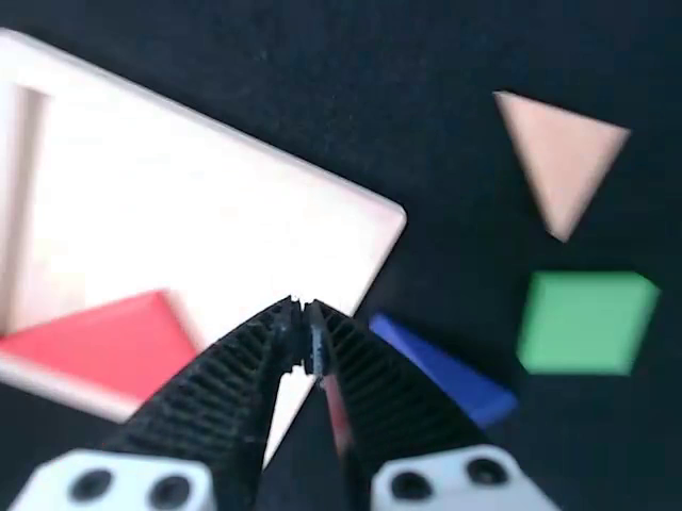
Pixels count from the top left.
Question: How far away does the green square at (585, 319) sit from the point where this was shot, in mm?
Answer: The depth is 170 millimeters.

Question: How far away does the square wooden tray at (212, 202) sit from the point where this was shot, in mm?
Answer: The depth is 163 millimeters.

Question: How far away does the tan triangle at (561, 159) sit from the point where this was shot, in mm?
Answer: The depth is 153 millimeters.

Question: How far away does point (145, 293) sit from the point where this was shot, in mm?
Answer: The depth is 177 millimeters.

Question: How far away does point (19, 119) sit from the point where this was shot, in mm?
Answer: The depth is 152 millimeters.

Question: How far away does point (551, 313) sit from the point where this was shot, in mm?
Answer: The depth is 169 millimeters.

